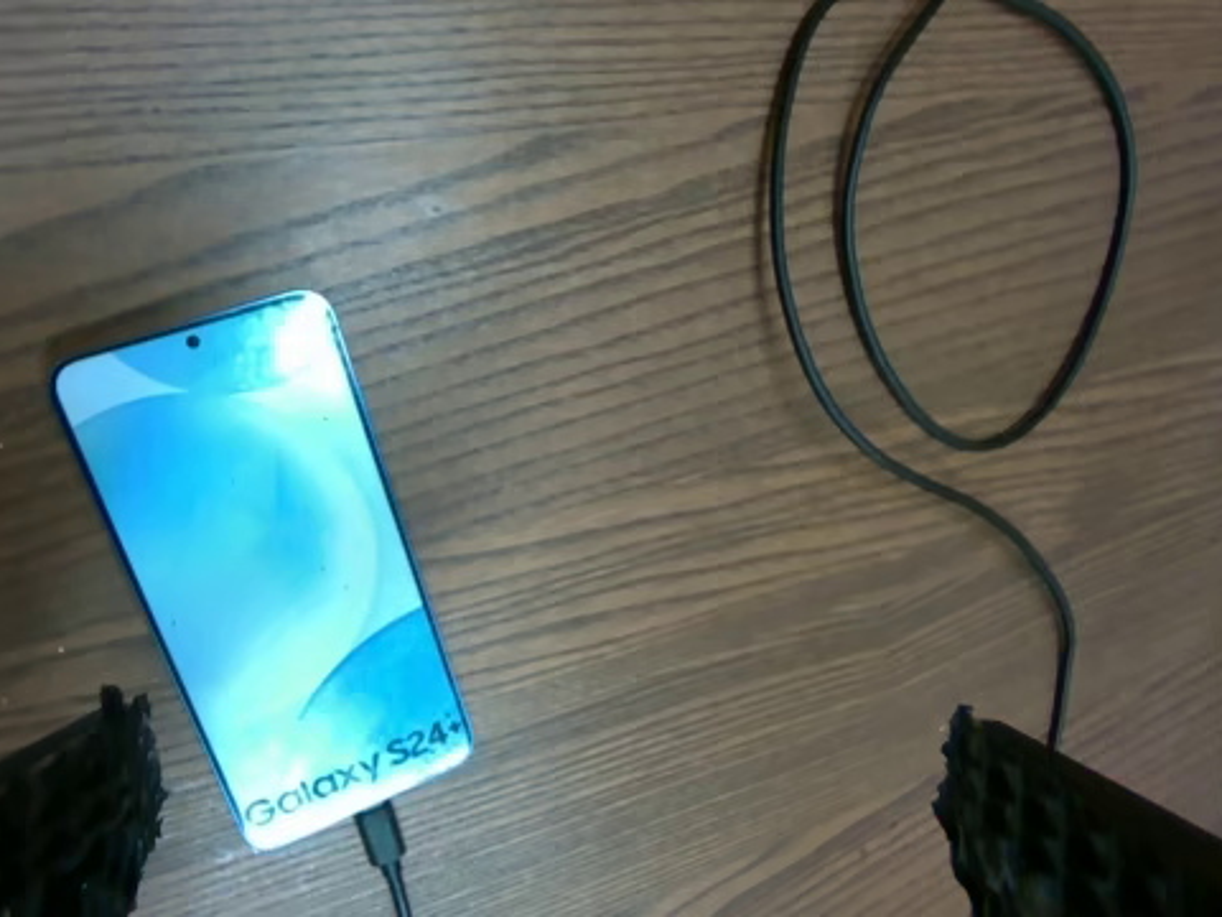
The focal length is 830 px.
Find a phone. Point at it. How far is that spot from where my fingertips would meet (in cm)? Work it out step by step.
Where the fingertips would meet: pixel (548, 752), depth ≈ 9.5 cm
Phone: pixel (212, 411), depth ≈ 22.4 cm
Forward = object depth − fingertip depth = 22.4 − 9.5 = 12.9 cm
Right of the fingertips ≈ -9.3 cm
Down from the fingertips ≈ -4.7 cm
Straight-line distance = √(forward² + right² + down²) = √(12.9² + (-9.3)² + (-4.7)²) = 16.6 cm
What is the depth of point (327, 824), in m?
0.258
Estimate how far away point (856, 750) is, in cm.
34.7
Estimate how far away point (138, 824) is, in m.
0.092
